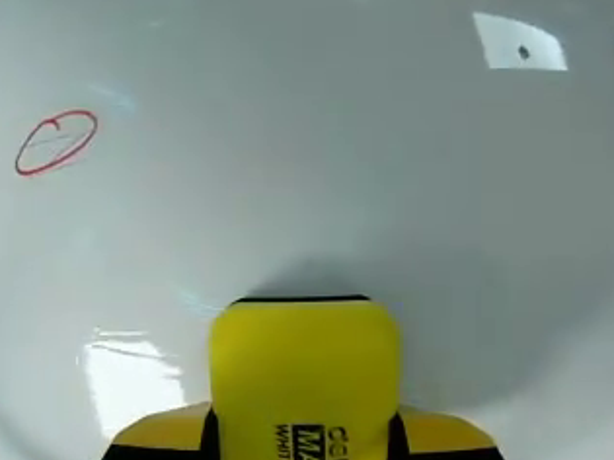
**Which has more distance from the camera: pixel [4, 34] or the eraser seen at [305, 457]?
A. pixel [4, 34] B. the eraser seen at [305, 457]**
A. pixel [4, 34]

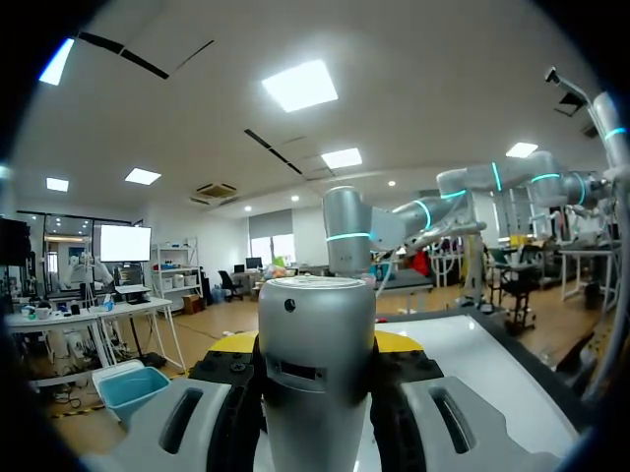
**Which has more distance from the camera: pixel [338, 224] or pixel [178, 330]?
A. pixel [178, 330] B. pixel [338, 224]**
A. pixel [178, 330]

